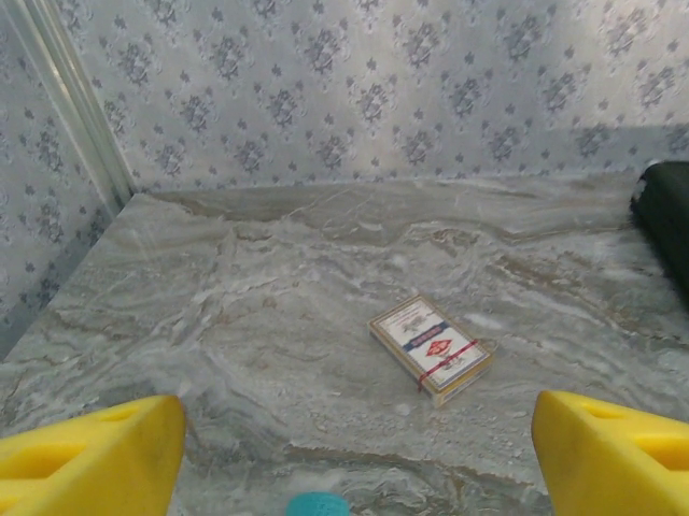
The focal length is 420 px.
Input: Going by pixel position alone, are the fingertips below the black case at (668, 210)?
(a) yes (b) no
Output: a
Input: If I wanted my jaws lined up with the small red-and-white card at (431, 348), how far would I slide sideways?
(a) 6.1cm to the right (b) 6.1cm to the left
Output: a
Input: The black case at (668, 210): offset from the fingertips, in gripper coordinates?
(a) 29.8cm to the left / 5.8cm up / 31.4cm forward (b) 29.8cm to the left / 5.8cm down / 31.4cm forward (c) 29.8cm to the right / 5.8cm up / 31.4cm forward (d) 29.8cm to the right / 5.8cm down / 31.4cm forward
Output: d
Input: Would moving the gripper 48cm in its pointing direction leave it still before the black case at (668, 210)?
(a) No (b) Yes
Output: a
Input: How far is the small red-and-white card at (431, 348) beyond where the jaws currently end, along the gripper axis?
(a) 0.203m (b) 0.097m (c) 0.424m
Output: a
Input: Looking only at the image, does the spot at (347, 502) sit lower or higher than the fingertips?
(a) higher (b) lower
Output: b
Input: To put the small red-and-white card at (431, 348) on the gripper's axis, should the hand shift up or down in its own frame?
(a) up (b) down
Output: b
